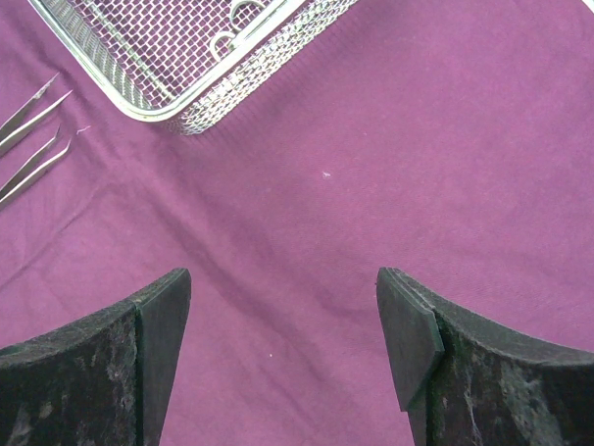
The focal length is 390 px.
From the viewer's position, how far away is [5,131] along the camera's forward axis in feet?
0.926

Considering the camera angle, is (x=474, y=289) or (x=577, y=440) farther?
(x=474, y=289)

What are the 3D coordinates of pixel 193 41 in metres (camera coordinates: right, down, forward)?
(-0.073, -0.128, 0.272)

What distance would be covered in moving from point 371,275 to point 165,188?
156 millimetres

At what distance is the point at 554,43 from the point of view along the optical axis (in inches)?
10.05

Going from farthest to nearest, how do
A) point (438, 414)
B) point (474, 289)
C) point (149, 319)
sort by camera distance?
1. point (474, 289)
2. point (149, 319)
3. point (438, 414)

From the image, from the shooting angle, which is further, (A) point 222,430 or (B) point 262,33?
(A) point 222,430

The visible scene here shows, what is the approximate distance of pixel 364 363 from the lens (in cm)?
26.0

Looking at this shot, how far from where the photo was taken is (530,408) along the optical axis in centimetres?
5.5

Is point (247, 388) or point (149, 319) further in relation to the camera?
point (247, 388)

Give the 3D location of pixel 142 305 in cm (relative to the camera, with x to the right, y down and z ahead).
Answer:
(-4.2, 2.2, 10.4)

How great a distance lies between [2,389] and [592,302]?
0.308m

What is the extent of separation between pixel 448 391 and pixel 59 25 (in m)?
0.254

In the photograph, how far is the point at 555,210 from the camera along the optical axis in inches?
9.95

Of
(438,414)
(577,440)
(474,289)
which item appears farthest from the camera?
(474,289)

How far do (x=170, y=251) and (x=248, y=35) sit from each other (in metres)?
0.152

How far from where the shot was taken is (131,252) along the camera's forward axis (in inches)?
10.84

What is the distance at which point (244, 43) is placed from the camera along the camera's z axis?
20.4 centimetres

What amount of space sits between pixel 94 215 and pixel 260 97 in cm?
14.6

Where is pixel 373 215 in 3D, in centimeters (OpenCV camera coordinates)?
(5.2, -0.5, 26.3)

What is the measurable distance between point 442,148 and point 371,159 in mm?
49

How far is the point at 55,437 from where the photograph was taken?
2.61 inches

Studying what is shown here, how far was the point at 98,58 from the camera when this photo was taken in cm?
22.7
